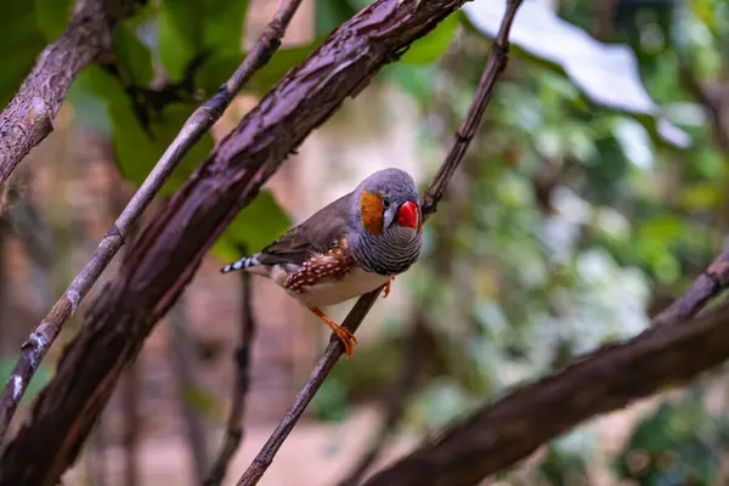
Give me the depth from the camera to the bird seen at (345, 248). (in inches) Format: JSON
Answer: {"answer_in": 17.1}
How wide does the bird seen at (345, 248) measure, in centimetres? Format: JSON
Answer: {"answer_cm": 4.2}
